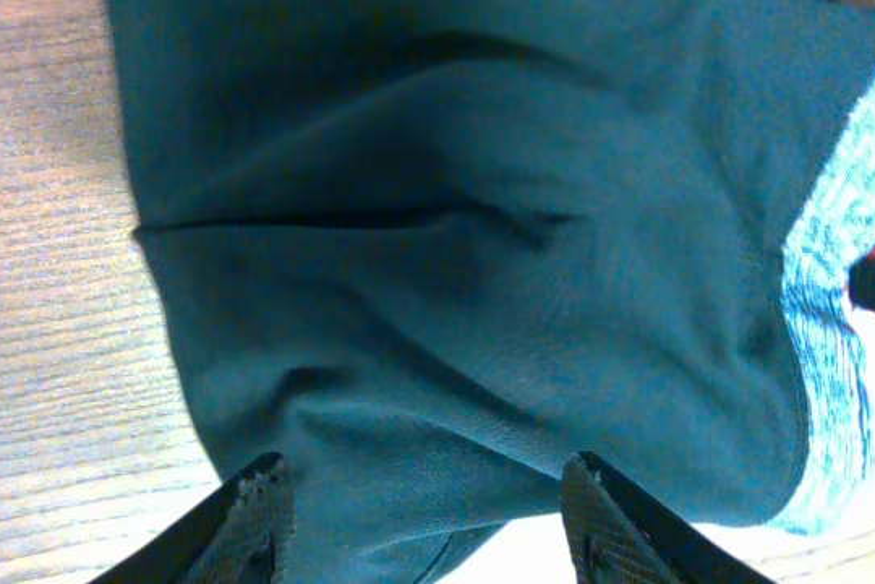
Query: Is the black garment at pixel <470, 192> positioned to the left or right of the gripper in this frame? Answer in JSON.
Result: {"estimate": "right"}
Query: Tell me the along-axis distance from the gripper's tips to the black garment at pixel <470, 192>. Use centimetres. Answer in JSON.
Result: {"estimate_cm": 9.8}
